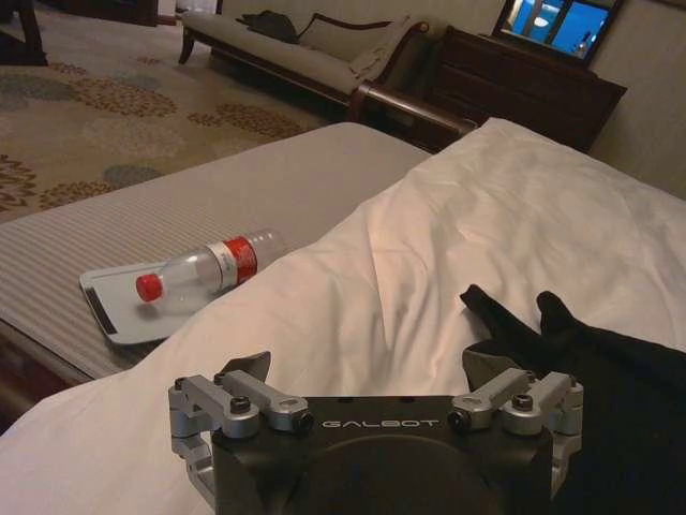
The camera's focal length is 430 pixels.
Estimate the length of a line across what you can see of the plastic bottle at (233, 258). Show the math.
Actual size ≈ 20.3 cm
Opposite edges: (151, 302), (279, 234)
Size in pixels = sqrt((279 - 151)^2 + (302 - 234)^2) = 145 px
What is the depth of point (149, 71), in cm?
276.4
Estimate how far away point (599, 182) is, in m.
1.026
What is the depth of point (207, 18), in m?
2.996
